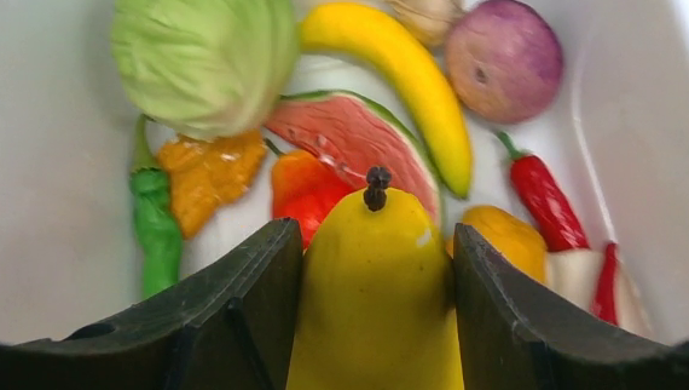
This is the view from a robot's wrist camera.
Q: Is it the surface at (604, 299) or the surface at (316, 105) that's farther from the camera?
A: surface at (316, 105)
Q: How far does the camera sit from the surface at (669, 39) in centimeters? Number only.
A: 21.5
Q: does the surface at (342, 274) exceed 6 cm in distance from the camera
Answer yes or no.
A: Yes.
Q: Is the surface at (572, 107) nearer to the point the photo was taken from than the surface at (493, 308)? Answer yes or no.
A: No.
